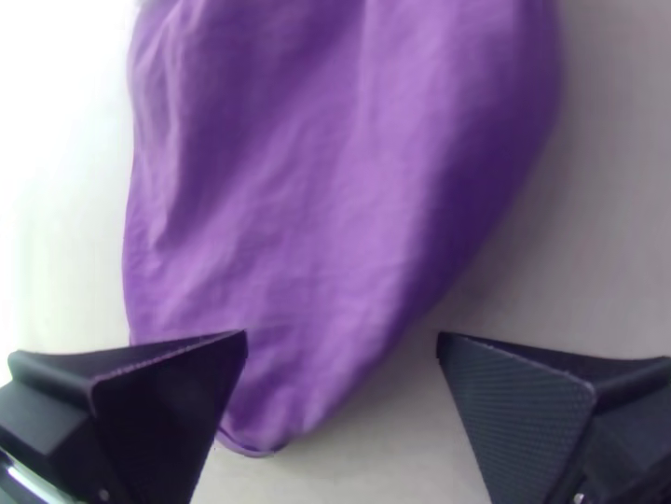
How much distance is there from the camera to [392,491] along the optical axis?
0.141m

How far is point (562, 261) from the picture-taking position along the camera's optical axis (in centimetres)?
11.0

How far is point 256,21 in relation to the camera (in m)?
0.111

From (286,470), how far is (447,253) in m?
0.160

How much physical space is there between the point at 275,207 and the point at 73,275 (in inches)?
9.30

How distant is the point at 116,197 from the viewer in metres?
0.187

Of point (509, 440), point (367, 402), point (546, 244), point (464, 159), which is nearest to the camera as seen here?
point (509, 440)

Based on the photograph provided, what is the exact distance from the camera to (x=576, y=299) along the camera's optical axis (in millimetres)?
109

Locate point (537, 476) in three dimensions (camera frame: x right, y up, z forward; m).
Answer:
(0.044, -0.049, 0.047)

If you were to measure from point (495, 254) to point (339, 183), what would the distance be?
0.068 m

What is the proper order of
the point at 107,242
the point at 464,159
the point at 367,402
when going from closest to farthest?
the point at 464,159 < the point at 367,402 < the point at 107,242

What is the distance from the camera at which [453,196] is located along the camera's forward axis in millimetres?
95

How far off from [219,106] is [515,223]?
0.134 meters

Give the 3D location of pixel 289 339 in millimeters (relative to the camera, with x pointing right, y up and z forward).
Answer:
(-19, -35, 125)

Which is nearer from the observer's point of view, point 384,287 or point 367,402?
point 384,287

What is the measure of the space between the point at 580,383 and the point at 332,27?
144mm

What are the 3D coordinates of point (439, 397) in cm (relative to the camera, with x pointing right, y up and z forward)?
(4.7, -6.6, 13.1)

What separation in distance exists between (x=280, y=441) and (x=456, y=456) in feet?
0.288

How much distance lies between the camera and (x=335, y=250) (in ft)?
0.385

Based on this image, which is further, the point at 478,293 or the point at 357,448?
the point at 357,448

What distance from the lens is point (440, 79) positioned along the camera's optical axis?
8.6 cm

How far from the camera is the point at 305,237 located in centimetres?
12.2

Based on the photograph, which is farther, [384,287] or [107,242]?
[107,242]
